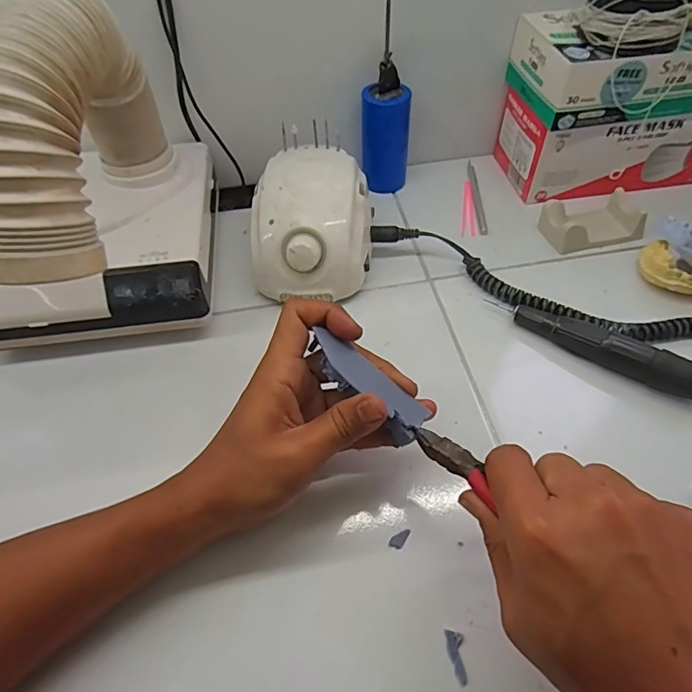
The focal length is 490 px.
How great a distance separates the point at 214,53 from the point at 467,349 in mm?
343

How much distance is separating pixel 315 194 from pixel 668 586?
35.9 cm

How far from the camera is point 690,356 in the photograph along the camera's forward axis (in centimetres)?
37.2

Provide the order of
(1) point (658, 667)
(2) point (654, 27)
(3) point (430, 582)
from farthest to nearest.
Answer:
(2) point (654, 27) > (3) point (430, 582) > (1) point (658, 667)

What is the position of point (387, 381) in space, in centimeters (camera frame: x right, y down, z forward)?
(2.7, 2.3, 31.3)

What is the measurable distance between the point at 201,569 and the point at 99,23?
34.1 cm

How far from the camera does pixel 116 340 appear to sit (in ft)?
1.357

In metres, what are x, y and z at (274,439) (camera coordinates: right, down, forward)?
(-0.041, 0.054, 0.280)

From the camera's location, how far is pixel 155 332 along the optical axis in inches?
16.23

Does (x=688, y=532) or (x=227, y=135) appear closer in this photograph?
(x=688, y=532)

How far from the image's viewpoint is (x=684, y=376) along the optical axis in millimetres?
353

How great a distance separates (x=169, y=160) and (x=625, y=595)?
0.458m

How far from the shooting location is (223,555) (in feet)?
1.016

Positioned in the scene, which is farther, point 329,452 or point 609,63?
point 609,63

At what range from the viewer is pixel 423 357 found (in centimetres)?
40.9

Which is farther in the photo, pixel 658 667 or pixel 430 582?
pixel 430 582

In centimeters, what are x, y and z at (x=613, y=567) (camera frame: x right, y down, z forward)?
(10.5, 8.7, 19.1)

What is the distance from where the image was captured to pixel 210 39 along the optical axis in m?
0.426

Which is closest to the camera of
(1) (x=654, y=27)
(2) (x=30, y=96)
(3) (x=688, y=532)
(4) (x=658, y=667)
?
(4) (x=658, y=667)

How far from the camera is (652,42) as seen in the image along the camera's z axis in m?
0.402

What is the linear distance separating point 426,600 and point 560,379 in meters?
0.197

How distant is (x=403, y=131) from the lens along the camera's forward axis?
51.2 centimetres

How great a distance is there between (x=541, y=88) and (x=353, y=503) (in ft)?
1.323
